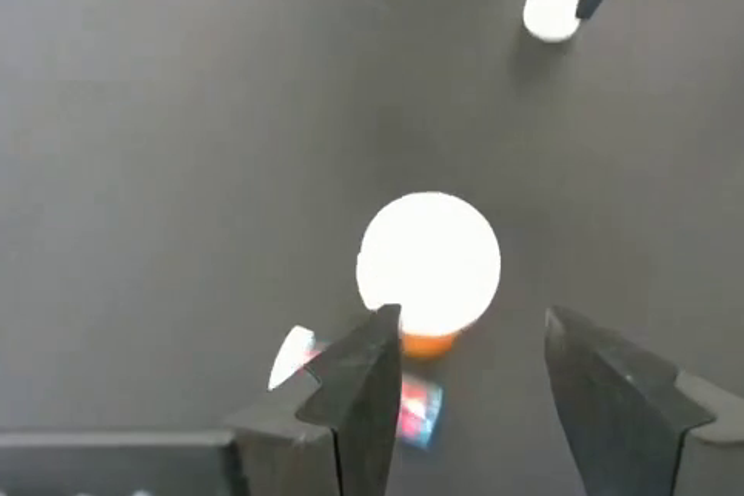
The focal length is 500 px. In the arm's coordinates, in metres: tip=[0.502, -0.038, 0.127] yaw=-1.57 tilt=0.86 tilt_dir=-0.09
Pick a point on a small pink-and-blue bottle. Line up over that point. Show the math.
Small pink-and-blue bottle: pixel (419, 413)
Where the gripper would land: (432, 404)
Gap right in the image ≈ -0.005 m
Gap up in the image ≈ -0.004 m
Image right, in the arm's axes = (cos(yaw), sin(yaw)) = (cos(-1.57), sin(-1.57)) = (0.001, -1.000)
Image up, in the arm's axes = (-sin(yaw), cos(yaw)) = (1.000, 0.001)
Move = gap right · image right + gap up · image up = -0.005 · (0.001, -1.000) + (-0.004) · (1.000, 0.001) = (-0.004, 0.005) m
Goal = tip + move = (0.502, -0.038) + (-0.004, 0.005) = (0.498, -0.033) m
Distance to move = √((-0.004)² + 0.005²) = 0.006 m
Lined up already (within 0.02 m)? 0.006 < 0.02, so yes
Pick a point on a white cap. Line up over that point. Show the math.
White cap: pixel (427, 259)
Where the gripper would land: (432, 404)
Gap right in the image ≈ -0.007 m
Gap up in the image ≈ 0.036 m
Image right, in the arm's axes = (cos(yaw), sin(yaw)) = (cos(-1.57), sin(-1.57)) = (0.001, -1.000)
Image up, in the arm's axes = (-sin(yaw), cos(yaw)) = (1.000, 0.001)
Move = gap right · image right + gap up · image up = -0.007 · (0.001, -1.000) + 0.036 · (1.000, 0.001) = (0.036, 0.007) m
Goal = tip + move = (0.502, -0.038) + (0.036, 0.007) = (0.538, -0.031) m
Distance to move = √(0.036² + 0.007²) = 0.037 m
Lined up already (within 0.02 m)? 0.037 ≥ 0.02, so no
